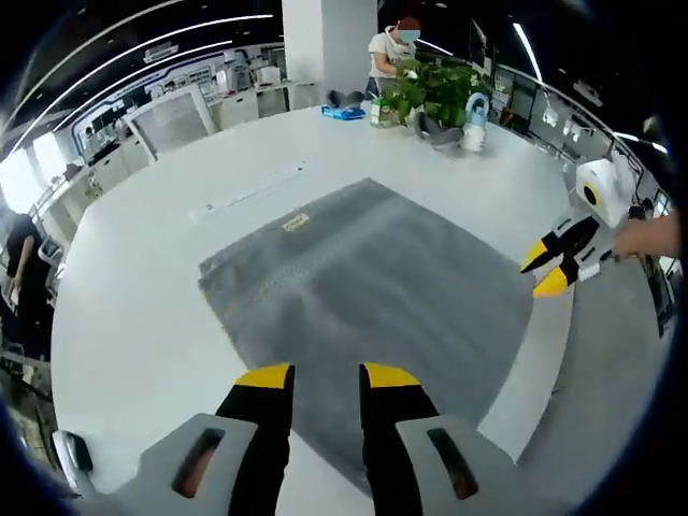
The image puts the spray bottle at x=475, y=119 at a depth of 50.9 cm.
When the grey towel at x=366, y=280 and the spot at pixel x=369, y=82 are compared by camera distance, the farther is the spot at pixel x=369, y=82.
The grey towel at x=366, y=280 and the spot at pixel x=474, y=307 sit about 13.8 cm from each other.
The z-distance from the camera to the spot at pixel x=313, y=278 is 26.0 cm.
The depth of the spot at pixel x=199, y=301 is 24.0 cm.
